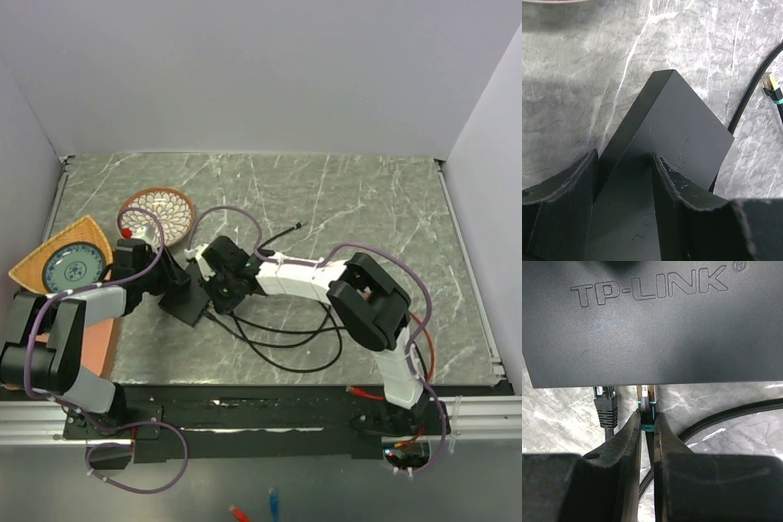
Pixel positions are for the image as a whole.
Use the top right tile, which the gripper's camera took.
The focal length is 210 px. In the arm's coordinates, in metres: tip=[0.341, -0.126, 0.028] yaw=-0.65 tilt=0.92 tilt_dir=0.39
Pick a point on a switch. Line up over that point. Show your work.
Switch: pixel (678, 125)
Going straight down, the gripper lands at: (625, 157)
Error right in the picture ≈ 0.039 m
Error up in the picture ≈ 0.022 m
Picture right, in the arm's axes = (cos(yaw), sin(yaw)) = (cos(-0.65), sin(-0.65)) = (0.796, -0.605)
Picture up, in the arm's axes = (-sin(yaw), cos(yaw)) = (0.605, 0.796)
Move = error right · picture right + error up · picture up = 0.039 · (0.796, -0.605) + 0.022 · (0.605, 0.796) = (0.044, -0.006) m
Target = tip + move = (0.341, -0.126) + (0.044, -0.006) = (0.385, -0.132) m
Distance to move = √(0.044² + (-0.006)²) = 0.044 m
Lined up to begin with (within 0.02 m)? 0.044 ≥ 0.02, so no
